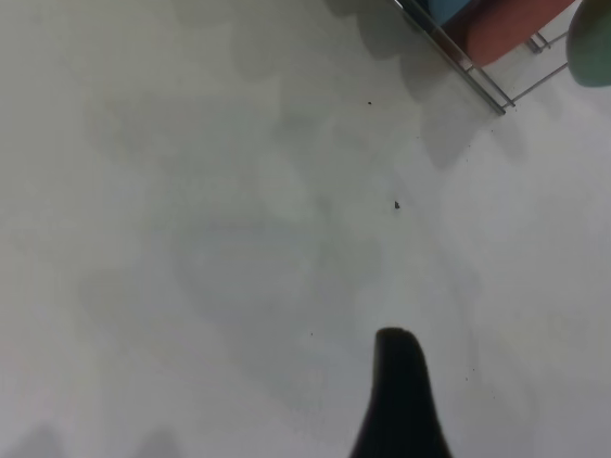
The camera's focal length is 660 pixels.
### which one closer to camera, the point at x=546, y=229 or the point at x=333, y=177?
point at x=333, y=177

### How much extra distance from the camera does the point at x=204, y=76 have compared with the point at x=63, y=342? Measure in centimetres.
7.5

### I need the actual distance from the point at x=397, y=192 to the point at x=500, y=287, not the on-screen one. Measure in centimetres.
8.7

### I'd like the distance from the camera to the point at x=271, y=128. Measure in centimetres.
34.6

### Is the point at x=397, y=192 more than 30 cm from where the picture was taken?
Yes

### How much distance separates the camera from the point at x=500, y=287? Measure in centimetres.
40.1

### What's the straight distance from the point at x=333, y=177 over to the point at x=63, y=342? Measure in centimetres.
16.4

